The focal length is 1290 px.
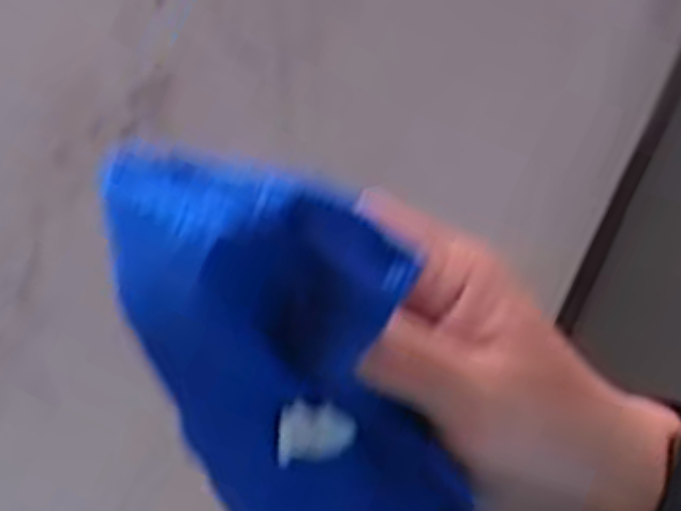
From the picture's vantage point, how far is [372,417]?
35.8 cm

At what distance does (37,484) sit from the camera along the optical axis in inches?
19.58

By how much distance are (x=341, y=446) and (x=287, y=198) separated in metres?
0.08

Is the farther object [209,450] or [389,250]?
[209,450]

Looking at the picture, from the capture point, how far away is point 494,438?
14.41 inches

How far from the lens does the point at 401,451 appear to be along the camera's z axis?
1.188ft

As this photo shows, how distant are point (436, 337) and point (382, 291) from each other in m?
0.04

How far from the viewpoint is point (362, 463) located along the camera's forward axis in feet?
1.19

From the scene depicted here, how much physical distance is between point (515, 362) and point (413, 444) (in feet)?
0.12

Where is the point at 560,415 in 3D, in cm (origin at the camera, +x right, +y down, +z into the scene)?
(6.3, 4.6, 36.8)

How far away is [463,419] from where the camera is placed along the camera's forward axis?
36.3 cm

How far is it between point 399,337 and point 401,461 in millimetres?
37

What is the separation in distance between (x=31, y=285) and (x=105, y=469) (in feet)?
0.32

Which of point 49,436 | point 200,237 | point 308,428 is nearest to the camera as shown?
point 200,237

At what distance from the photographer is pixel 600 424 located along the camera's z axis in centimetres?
37.2

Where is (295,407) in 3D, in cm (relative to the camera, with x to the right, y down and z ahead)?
(-1.2, 4.1, 34.7)

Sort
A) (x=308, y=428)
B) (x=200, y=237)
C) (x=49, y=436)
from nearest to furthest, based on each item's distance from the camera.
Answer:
(x=200, y=237), (x=308, y=428), (x=49, y=436)

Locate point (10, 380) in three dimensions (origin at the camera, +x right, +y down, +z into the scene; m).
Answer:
(-0.122, 0.046, 0.470)

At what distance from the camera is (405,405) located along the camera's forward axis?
0.36 metres

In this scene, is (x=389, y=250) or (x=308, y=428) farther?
(x=308, y=428)

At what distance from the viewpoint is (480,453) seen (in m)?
0.37

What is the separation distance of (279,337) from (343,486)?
0.06 m

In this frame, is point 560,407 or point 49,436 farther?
point 49,436
